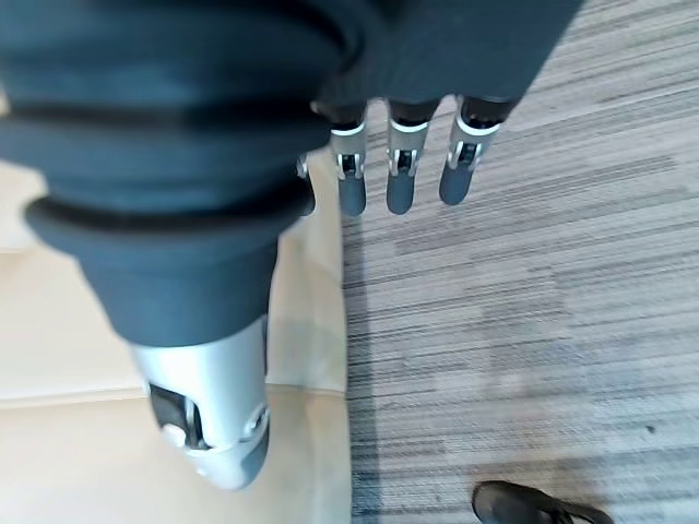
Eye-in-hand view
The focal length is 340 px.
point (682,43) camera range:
66.5cm.
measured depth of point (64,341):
31.2cm.
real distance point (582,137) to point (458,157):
69.7cm.
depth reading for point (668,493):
45.4cm.
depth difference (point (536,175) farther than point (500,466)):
13.7cm.
